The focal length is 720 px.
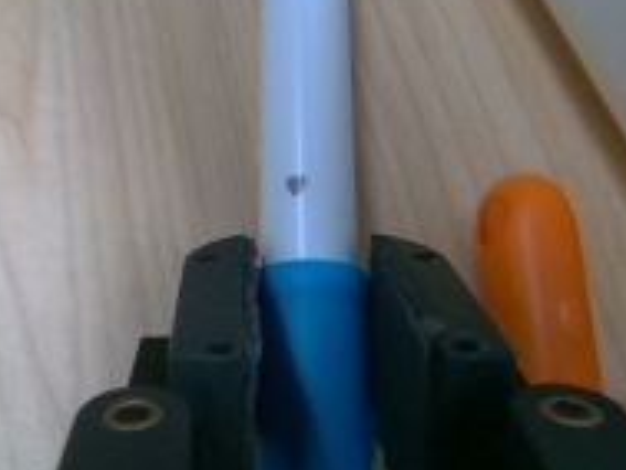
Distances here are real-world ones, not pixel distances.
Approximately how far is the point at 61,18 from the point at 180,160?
1.39 inches

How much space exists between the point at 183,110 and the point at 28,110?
0.090 feet

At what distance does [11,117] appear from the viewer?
0.122m

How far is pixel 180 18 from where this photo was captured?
13.2 centimetres

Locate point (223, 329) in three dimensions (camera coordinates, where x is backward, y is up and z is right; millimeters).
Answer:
(-78, -10, -10)

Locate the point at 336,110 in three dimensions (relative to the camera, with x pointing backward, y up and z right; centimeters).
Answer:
(-10.2, 1.7, 0.3)

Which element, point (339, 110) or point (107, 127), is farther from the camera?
point (107, 127)

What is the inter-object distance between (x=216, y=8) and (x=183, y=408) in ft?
0.285

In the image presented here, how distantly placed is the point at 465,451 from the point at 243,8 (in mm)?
91

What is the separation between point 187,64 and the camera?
129 mm

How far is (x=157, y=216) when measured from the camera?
0.121 metres

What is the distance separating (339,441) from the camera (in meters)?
0.089

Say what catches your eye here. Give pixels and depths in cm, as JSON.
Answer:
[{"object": "white marker", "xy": [303, 47], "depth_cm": 10.4}, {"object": "orange cap", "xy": [538, 282], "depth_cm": 11.2}]

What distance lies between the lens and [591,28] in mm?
122

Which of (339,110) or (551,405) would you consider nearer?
(551,405)

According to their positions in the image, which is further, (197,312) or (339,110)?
(339,110)

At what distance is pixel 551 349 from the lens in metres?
0.109

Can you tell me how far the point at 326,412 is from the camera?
89 mm
